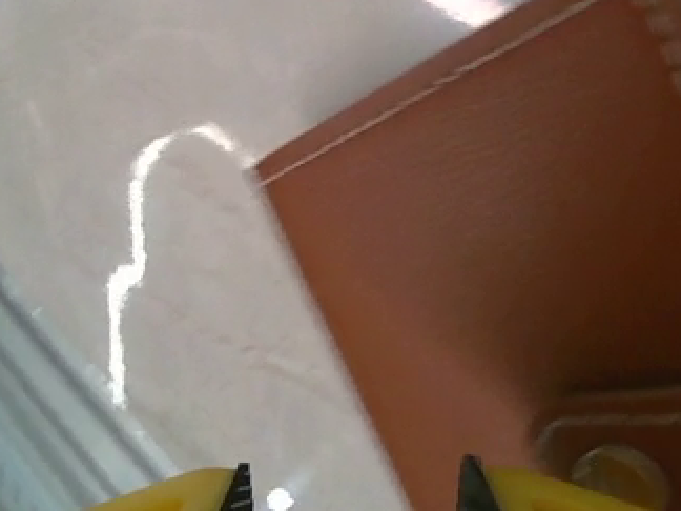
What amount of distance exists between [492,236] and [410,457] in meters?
0.04

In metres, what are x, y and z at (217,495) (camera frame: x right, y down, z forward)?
(-0.012, 0.024, 0.083)

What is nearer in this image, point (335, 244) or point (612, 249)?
point (612, 249)

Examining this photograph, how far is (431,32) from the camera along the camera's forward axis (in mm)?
115

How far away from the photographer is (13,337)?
10.70 inches

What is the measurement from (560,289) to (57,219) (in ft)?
0.52

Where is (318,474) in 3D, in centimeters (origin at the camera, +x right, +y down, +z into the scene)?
(-0.5, 4.6, 17.8)

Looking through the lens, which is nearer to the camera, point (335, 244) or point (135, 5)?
point (335, 244)

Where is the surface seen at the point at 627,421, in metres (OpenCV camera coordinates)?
(0.031, 0.018, 0.091)

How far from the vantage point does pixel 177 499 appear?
83 millimetres

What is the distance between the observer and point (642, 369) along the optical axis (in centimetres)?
9.3

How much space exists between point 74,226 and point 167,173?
5.1cm

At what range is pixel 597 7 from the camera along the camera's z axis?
0.08m

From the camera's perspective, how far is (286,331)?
16.6cm

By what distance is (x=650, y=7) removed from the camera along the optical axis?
77 mm

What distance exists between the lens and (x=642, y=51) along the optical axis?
0.08 m

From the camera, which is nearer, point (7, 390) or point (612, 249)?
point (612, 249)

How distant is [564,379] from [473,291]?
0.050 feet

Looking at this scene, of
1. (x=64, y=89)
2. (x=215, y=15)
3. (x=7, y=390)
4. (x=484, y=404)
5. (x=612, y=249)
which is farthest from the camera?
(x=7, y=390)

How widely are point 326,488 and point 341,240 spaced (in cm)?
7.8

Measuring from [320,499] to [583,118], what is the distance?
0.12m

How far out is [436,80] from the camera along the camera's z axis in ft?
0.32

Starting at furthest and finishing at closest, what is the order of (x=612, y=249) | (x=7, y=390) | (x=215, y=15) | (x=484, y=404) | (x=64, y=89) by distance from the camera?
(x=7, y=390)
(x=64, y=89)
(x=215, y=15)
(x=484, y=404)
(x=612, y=249)
